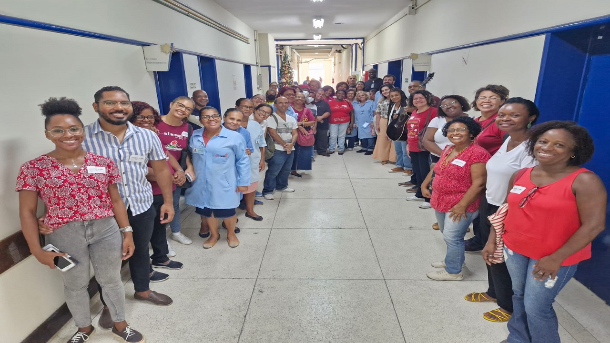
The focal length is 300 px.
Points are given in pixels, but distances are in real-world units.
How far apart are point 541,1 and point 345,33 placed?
981 cm

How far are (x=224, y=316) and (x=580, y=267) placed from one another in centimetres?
280

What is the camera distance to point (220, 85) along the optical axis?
617 cm

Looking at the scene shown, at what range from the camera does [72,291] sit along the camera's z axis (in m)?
1.83

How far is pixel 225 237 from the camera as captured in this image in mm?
3367

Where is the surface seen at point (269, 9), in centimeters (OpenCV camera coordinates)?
(-81, -373, 700)

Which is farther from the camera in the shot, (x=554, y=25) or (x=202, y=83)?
(x=202, y=83)

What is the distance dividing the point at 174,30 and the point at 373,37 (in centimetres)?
823

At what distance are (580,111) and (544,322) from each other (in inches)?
73.1

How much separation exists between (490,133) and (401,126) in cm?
218

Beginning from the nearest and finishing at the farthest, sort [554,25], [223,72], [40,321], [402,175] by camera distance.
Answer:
[40,321] → [554,25] → [402,175] → [223,72]

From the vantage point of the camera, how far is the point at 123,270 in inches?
111

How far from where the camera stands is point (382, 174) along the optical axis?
539cm

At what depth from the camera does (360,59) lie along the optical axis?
531 inches

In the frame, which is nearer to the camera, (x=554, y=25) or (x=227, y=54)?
(x=554, y=25)

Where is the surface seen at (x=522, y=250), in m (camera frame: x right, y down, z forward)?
(1.17, 0.42, 1.63)

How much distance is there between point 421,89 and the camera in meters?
4.22

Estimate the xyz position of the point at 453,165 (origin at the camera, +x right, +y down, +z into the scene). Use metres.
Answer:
(1.10, -0.04, 2.25)

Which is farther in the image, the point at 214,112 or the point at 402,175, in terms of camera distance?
the point at 402,175

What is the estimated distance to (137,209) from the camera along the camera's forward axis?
206cm

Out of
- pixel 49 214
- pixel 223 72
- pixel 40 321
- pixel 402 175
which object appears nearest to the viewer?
pixel 49 214

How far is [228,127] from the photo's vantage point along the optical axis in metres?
3.04

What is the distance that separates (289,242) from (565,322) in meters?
2.28
